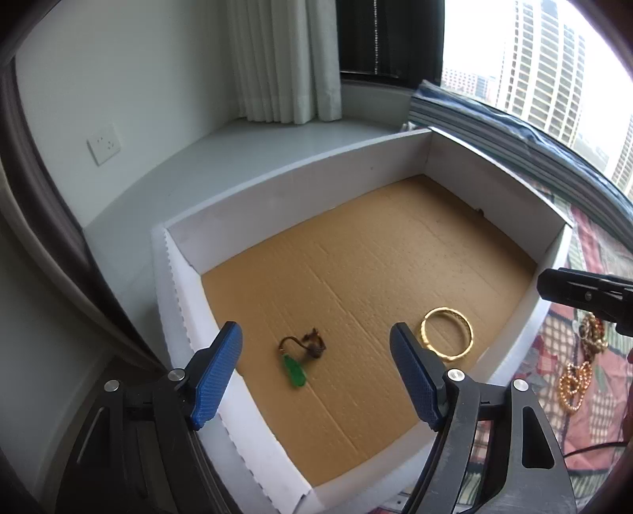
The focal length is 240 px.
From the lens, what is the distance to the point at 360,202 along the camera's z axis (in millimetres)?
384

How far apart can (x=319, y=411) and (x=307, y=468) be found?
6.1 centimetres

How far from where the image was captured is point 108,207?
501mm

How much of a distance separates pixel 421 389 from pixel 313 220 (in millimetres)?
309

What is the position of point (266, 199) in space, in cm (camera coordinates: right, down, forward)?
(-6.0, -7.7, 29.5)

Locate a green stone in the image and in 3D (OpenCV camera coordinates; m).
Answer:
(294,373), at (-0.019, 0.111, 0.225)

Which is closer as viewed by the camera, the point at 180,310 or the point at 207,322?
the point at 180,310

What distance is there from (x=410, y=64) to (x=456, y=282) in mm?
714

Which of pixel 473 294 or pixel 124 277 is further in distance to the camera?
pixel 124 277

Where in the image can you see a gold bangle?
(447,339)

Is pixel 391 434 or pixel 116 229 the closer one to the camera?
pixel 391 434

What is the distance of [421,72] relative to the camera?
0.541 m

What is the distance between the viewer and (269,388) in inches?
8.57

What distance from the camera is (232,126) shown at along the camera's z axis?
72.3cm

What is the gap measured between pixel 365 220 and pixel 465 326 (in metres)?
0.207

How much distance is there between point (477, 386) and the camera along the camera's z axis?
63 mm

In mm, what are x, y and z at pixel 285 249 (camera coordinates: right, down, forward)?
(-39, -16, 329)

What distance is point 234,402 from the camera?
0.155 m

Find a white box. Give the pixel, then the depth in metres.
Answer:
(301, 178), 0.302 metres

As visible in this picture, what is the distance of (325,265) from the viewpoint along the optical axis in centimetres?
30.9
